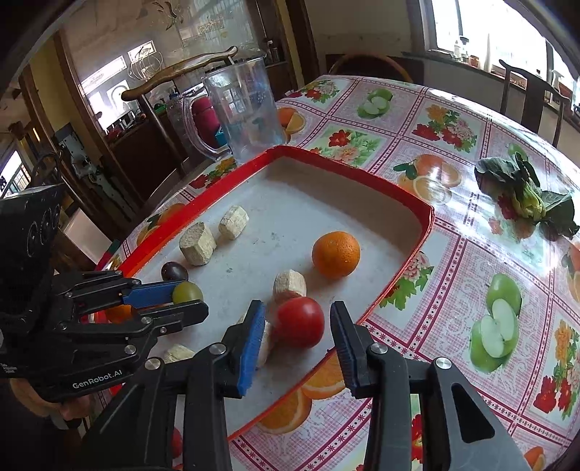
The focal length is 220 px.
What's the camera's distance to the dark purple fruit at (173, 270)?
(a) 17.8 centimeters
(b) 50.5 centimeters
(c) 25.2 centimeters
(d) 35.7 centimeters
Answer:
(a)
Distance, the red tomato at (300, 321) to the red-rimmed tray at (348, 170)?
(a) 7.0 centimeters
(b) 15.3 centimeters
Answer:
(b)
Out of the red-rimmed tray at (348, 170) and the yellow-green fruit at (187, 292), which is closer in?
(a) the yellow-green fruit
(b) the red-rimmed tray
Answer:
(a)
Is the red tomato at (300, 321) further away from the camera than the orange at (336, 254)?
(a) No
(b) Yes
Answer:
(a)
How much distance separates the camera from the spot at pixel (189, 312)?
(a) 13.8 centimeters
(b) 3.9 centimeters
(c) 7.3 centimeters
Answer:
(a)
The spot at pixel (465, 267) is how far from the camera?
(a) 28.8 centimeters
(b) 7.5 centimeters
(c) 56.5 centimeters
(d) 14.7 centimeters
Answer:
(d)
